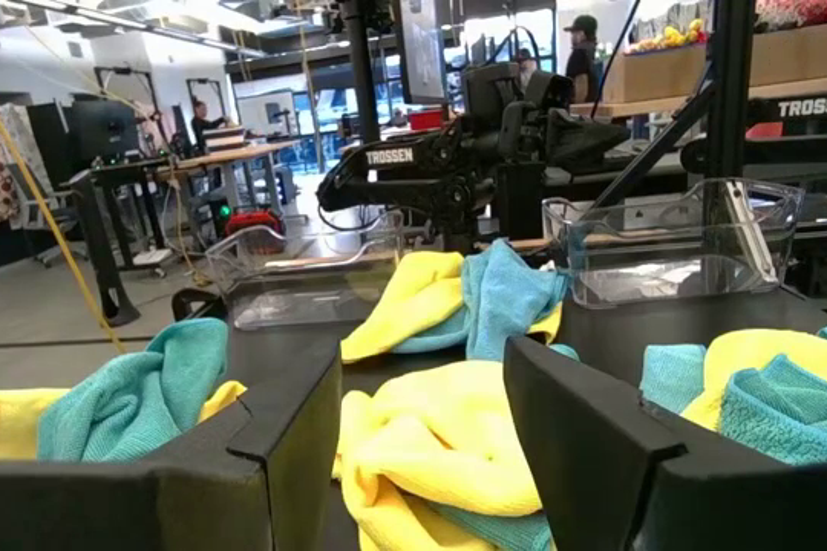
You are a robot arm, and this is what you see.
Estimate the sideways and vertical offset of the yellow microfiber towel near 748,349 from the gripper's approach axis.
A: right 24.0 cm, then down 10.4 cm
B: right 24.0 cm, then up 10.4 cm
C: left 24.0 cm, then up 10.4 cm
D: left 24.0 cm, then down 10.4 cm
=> A
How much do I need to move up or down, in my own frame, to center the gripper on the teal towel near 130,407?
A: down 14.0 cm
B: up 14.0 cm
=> A
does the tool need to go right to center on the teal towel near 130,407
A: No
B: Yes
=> A
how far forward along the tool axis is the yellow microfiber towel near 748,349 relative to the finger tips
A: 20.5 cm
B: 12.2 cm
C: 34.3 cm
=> A
